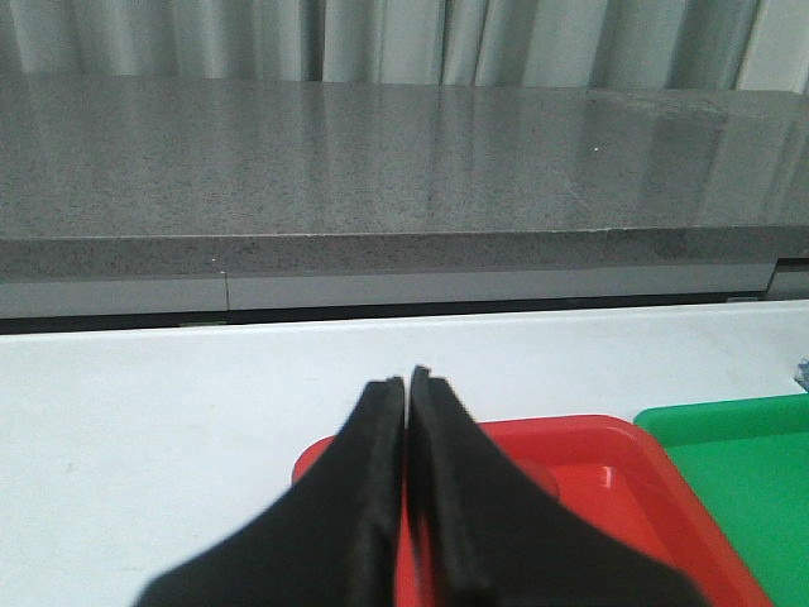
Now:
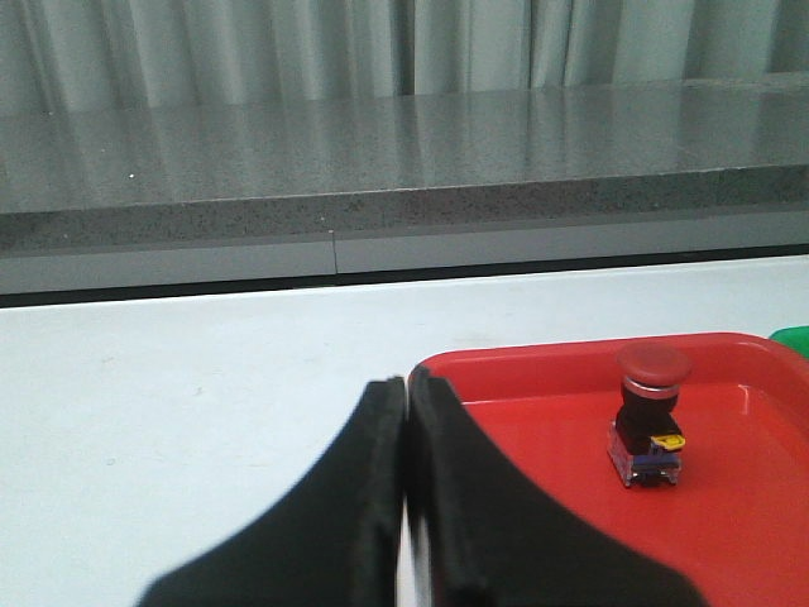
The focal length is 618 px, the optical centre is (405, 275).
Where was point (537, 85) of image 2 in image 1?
[449, 82]
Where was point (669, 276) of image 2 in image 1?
[555, 326]
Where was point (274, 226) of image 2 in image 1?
[160, 266]
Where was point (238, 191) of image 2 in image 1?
[120, 224]
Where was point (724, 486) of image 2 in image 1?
hidden
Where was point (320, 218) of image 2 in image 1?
[211, 259]
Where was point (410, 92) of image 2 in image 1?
[318, 78]
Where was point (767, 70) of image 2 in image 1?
[667, 83]
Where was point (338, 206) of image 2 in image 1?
[231, 248]
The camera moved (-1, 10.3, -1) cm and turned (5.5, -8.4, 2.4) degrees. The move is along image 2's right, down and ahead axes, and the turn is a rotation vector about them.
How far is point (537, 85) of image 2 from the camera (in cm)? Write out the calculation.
Match in image 1: (449, 82)
Lens distortion: small
With the camera's turn undone = (449, 82) rotated by (-5.5, 8.4, -2.4) degrees = (532, 139)
Disparity in y = 139 - 85 = 54 px
Pixels from centre = 139 - 275 = -136 px
Depth = (focal length * move down - pixels from centre * move ahead) / disparity = (618 * 10.3 - (-136) * (-1)) / 54 = (6365.4 - 136) / 54 = 6229.4 / 54 = 115.4 cm
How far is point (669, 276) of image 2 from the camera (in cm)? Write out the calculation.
Match in image 1: (555, 326)
Lens distortion: small
With the camera's turn undone = (555, 326) rotated by (-5.5, 8.4, -2.4) degrees = (661, 382)
Disparity in y = 382 - 276 = 106 px
Pixels from centre = 382 - 275 = 107 px
Depth = (focal length * move down - pixels from centre * move ahead) / disparity = (618 * 10.3 - 107 * (-1)) / 106 = (6365.4 - (-107)) / 106 = 6472.4 / 106 = 61.1 cm
